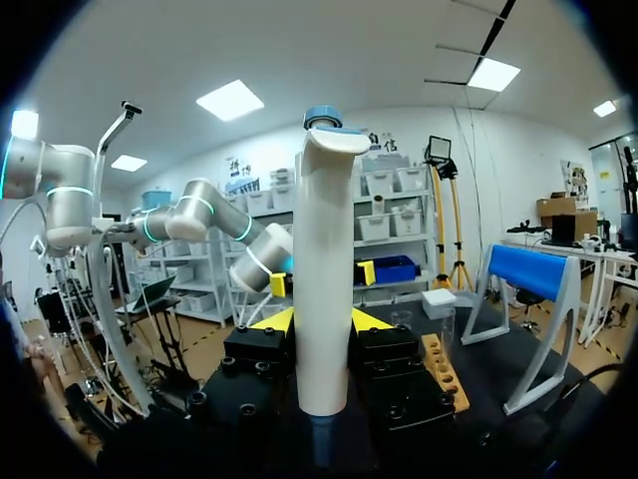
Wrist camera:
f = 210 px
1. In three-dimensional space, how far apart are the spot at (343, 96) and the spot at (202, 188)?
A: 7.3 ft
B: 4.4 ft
A: 7.3 ft
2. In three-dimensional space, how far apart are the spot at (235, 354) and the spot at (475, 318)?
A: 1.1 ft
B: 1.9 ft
B: 1.9 ft
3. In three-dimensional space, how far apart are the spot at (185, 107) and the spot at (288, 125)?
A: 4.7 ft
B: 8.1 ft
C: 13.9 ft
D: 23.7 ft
A: 4.7 ft
